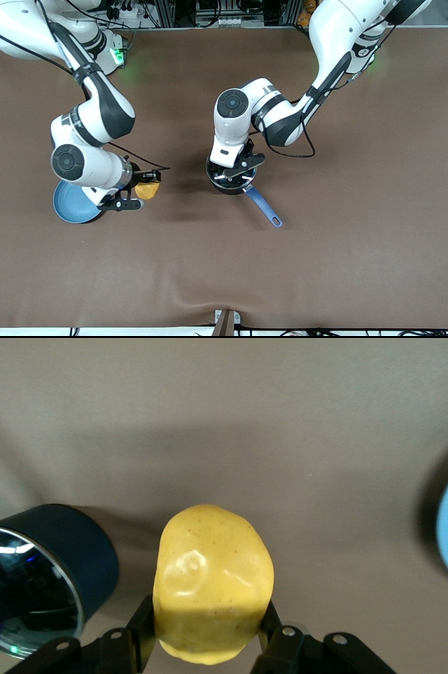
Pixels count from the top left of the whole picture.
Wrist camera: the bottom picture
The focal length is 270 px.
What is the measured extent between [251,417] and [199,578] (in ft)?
0.647

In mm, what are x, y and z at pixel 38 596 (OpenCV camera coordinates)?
(-230, 110, 329)

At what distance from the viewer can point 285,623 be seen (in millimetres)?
342

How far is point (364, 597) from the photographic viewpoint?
0.316 meters

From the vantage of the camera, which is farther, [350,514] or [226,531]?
[350,514]

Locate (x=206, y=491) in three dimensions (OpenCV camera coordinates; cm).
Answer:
(-2.2, -1.8, 30.9)

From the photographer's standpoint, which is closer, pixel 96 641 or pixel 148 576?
pixel 96 641

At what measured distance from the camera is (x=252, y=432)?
0.914ft

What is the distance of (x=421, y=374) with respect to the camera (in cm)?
23.8

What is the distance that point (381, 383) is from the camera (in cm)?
24.5

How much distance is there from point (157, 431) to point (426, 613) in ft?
1.213

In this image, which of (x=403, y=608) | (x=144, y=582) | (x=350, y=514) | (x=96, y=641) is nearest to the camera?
(x=96, y=641)

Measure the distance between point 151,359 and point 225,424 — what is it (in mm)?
99

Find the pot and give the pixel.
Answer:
(49,577)

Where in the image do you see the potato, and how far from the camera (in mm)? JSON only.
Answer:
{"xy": [214, 590], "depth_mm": 126}

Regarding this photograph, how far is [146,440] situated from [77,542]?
14.2 cm

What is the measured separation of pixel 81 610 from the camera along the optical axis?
289 millimetres

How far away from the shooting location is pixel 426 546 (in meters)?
0.284

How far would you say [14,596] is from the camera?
326 millimetres
